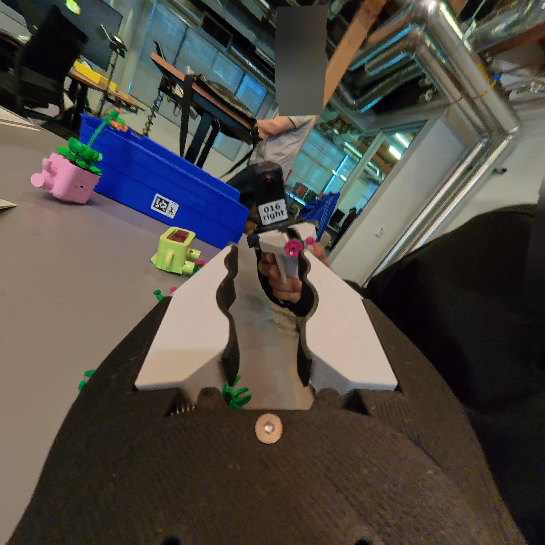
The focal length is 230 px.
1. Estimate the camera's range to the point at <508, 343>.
around 217 millimetres
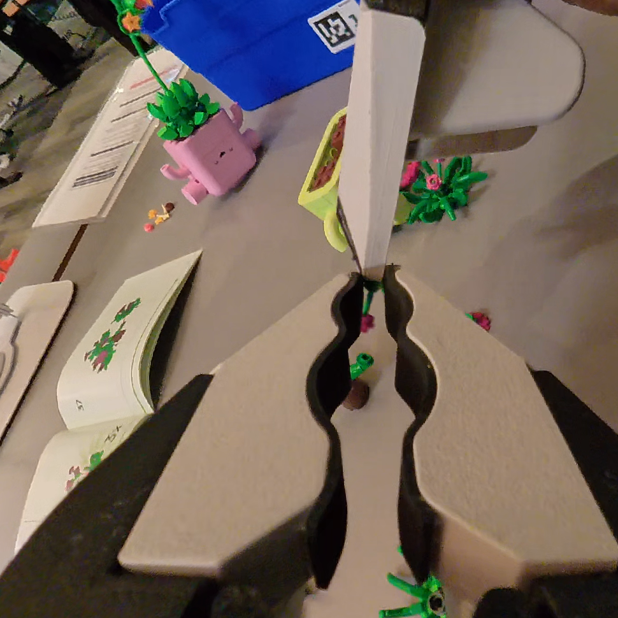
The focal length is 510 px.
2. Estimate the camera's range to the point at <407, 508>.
around 74 millimetres
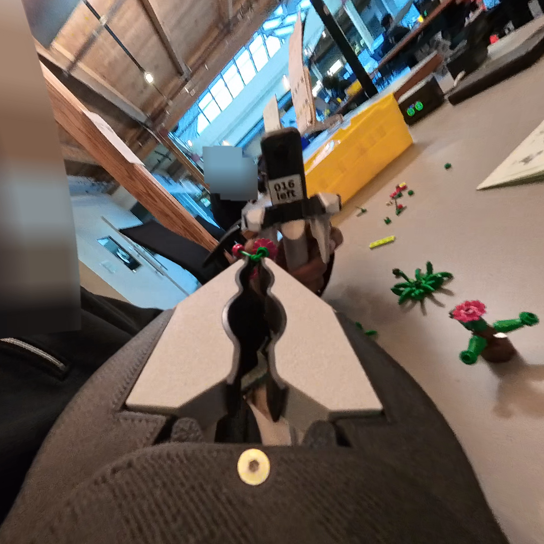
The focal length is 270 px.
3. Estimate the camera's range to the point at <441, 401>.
around 160 millimetres
